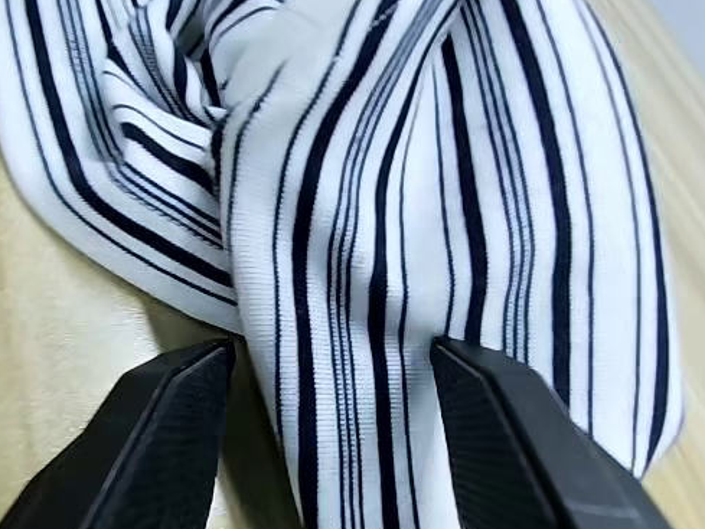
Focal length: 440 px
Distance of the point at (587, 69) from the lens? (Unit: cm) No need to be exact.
11
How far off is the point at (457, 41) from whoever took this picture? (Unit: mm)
112
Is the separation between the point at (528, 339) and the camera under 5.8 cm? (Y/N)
N
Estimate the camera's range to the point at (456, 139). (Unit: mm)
112
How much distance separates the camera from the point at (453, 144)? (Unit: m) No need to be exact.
0.11
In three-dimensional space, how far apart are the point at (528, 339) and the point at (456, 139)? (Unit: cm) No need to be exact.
5
